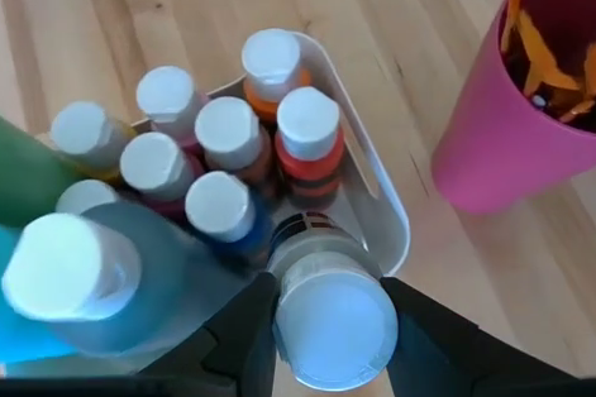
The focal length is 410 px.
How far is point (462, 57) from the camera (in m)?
0.290
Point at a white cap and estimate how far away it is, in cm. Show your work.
Position in the image: (72, 276)
Opposite edges: (15, 250), (130, 298)
Size in pixels = sqrt((130 - 15)^2 + (298 - 250)^2) = 125 px
Physical size: about 3.1 cm
Depth = focal length * physical size / size in pixels = 410 * 3.1 / 125 = 10.2 cm
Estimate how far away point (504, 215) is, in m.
0.260
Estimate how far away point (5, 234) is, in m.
0.136
